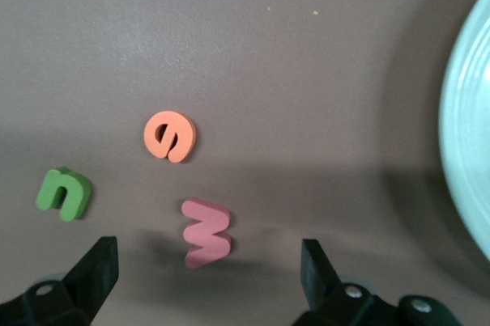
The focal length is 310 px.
how far the blue plate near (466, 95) from gripper fingers
(Unit: m) Answer: About 0.141 m.
